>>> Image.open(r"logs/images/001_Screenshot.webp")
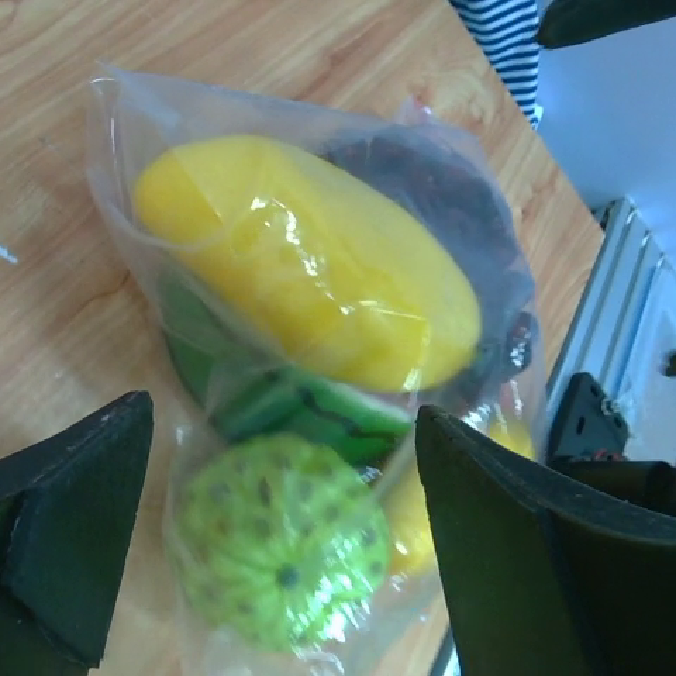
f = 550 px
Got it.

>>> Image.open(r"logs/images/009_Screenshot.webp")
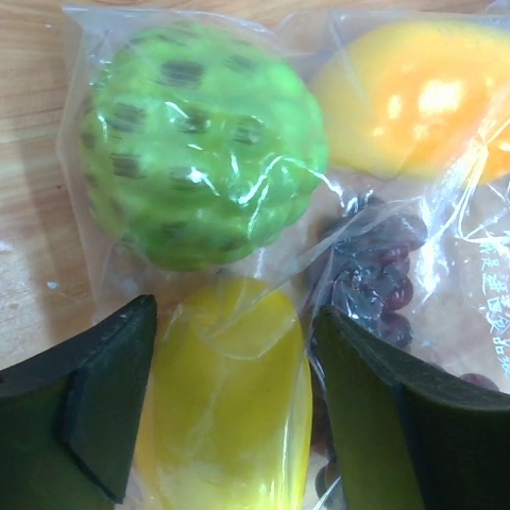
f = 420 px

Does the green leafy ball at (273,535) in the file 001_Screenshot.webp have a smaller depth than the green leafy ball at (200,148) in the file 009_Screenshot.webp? No.
